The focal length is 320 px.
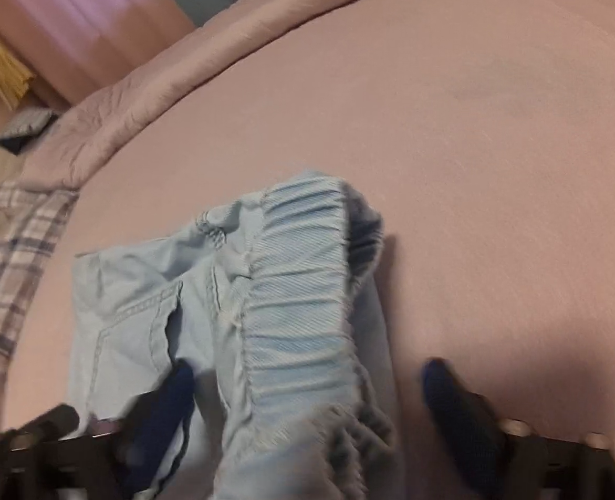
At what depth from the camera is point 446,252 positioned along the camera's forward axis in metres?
0.13

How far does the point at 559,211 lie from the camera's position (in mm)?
112

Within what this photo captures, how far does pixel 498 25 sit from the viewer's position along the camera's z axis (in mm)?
234

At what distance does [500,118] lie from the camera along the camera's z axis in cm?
16.2

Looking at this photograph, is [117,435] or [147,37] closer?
[117,435]

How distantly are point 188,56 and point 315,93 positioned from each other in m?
0.50

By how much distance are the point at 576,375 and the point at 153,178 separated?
48.9cm

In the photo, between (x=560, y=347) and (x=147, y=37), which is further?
(x=147, y=37)

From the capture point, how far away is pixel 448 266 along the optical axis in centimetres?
12.8

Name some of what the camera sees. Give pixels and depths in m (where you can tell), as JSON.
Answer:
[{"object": "pink bed sheet", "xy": [520, 150], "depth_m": 0.141}, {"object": "folded pink duvet", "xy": [258, 56], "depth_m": 0.532}, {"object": "stitched pocket", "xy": [137, 318]}, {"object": "plaid cloth", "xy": [11, 272]}]

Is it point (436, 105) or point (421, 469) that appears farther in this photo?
point (436, 105)

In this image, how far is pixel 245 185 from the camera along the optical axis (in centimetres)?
26.2

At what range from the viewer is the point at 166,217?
31.6 cm

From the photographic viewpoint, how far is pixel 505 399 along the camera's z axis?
86 mm

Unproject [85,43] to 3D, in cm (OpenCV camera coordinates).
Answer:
(-103.5, -100.3, 105.9)

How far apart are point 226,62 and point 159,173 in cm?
32.7

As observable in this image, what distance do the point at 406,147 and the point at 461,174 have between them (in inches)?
1.81

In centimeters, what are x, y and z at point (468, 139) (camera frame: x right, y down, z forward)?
(9.0, -6.4, 16.4)
